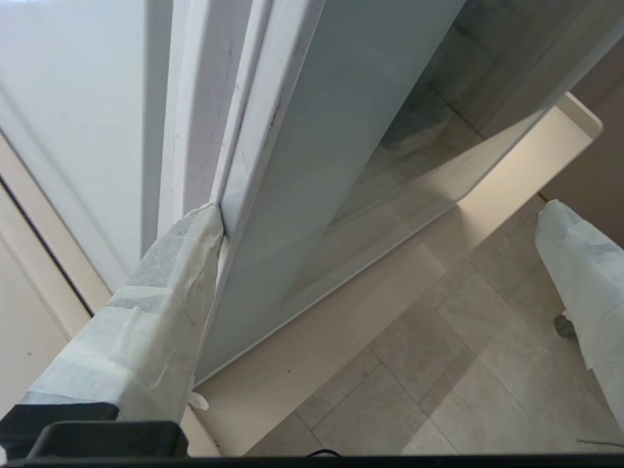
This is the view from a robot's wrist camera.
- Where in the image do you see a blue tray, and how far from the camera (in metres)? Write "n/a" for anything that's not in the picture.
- n/a
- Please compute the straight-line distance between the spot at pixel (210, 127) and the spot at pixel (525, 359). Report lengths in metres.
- 1.701 m
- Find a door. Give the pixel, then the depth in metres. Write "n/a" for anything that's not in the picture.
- (321, 162), 0.151 m
